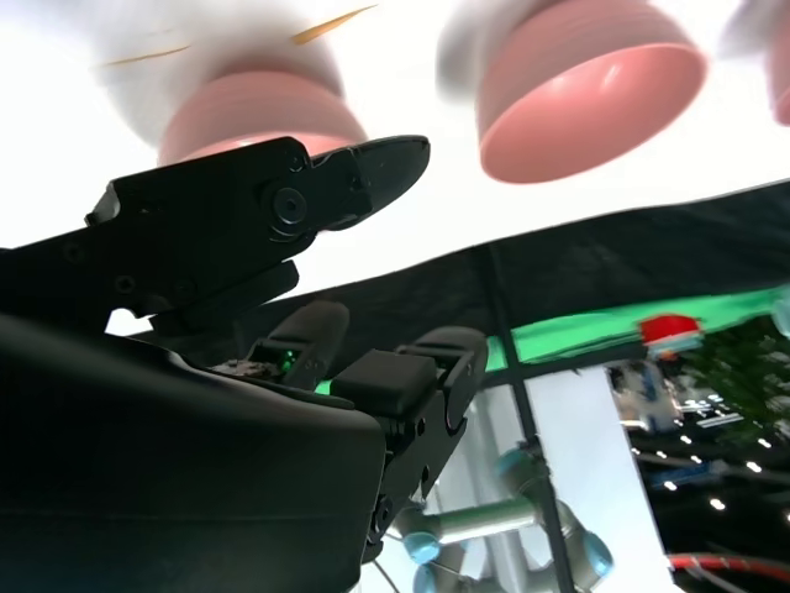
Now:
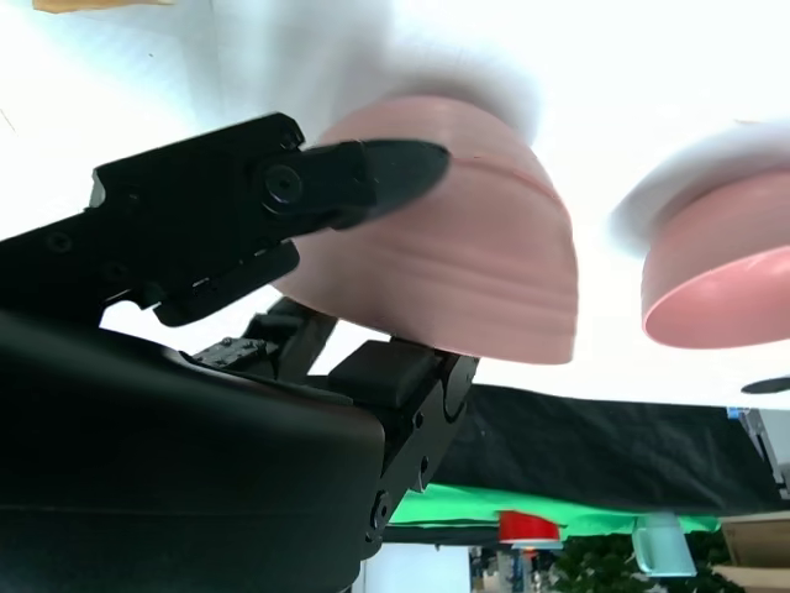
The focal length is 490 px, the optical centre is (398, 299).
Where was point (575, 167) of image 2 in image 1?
[689, 1]
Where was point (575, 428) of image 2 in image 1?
[696, 229]
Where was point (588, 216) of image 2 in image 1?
[702, 38]
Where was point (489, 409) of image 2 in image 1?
[608, 236]
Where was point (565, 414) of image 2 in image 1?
[683, 220]
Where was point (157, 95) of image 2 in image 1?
[358, 74]
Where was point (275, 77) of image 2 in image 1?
[444, 28]
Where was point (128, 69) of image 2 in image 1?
[340, 63]
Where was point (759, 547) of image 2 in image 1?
out of view
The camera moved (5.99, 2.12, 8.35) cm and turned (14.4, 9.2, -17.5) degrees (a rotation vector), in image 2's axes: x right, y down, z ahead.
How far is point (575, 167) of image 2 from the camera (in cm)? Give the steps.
Match in image 1: (689, 1)
Lens distortion: small
Corrected for the turn = (689, 1) rotated by (-14.4, -9.2, 17.5) degrees = (618, 236)
Parallax in y = 236 - 167 = 69 px
Pixels from centre = 236 - 299 = -63 px
Depth = (focal length * move down - pixels from centre * move ahead) / parallax = (490 * 2.12 - (-63) * 8.35) / 69 = (1038.8 - (-526.05)) / 69 = 1564.85 / 69 = 22.7 cm
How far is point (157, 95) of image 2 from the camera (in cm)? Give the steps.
Match in image 1: (358, 74)
Lens distortion: small
Corrected for the turn = (358, 74) rotated by (-14.4, -9.2, 17.5) degrees = (332, 194)
Parallax in x = 332 - 157 = 175 px
Pixels from centre = 332 - 398 = -66 px
Depth = (focal length * move right - pixels from centre * move ahead) / parallax = (490 * 5.99 - (-66) * 8.35) / 175 = (2935.1 - (-551.1)) / 175 = 3486.2 / 175 = 19.9 cm
